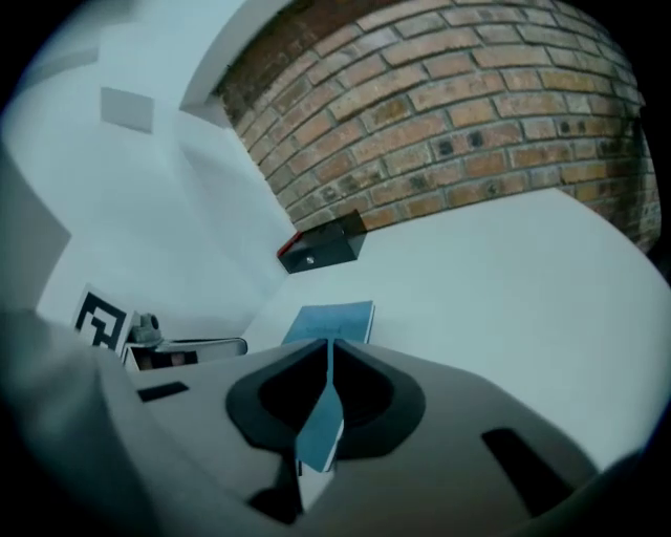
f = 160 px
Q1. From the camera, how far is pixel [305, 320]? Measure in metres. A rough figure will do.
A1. 0.27 metres

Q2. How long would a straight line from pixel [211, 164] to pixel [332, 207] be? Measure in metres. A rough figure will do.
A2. 0.39 metres

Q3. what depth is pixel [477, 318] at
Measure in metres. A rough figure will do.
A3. 0.14 metres

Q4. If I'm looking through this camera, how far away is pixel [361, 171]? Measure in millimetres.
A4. 371 millimetres

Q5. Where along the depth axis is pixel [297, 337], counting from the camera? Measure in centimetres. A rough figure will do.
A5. 24 centimetres

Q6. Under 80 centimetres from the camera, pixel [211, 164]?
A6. Yes

